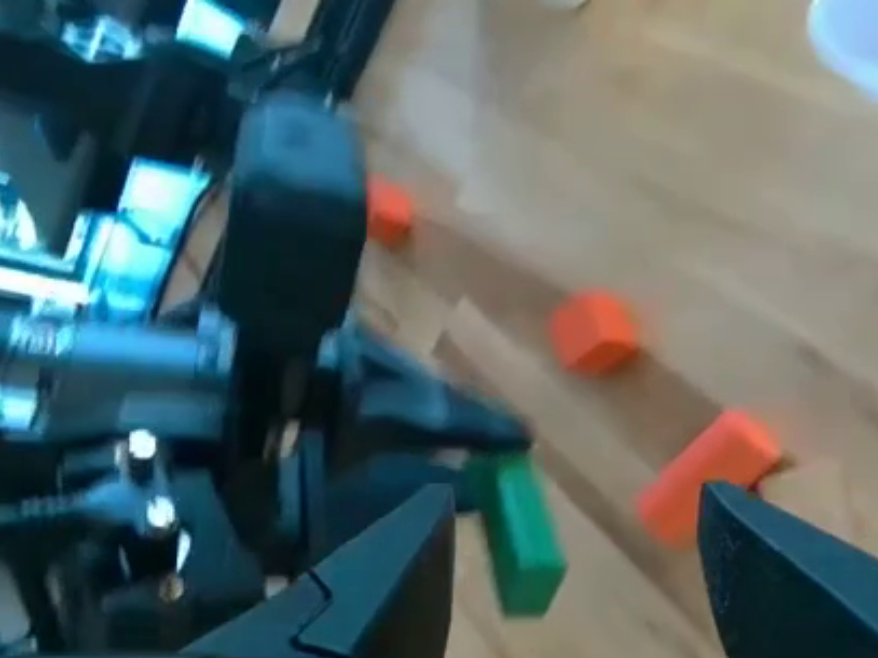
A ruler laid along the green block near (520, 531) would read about 5 cm.
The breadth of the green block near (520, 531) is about 2 cm.
